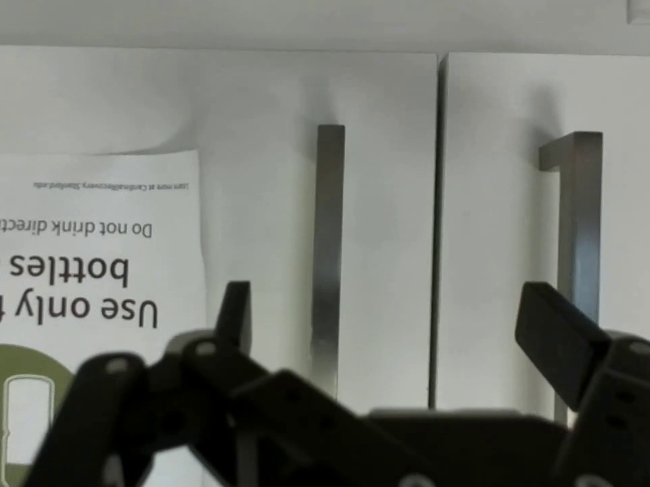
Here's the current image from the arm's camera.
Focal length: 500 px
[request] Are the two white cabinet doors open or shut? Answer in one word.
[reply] Shut
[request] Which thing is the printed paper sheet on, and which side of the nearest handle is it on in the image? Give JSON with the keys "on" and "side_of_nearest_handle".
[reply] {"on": "the left white door", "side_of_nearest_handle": "left"}
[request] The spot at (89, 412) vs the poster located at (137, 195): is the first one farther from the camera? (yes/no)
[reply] No
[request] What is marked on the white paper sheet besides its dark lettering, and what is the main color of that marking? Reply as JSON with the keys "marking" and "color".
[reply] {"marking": "a rounded shape with a pale outlined figure inside", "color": "olive green"}
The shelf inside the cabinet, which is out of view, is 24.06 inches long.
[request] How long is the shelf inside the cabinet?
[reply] The shelf inside the cabinet is 24.06 inches long.
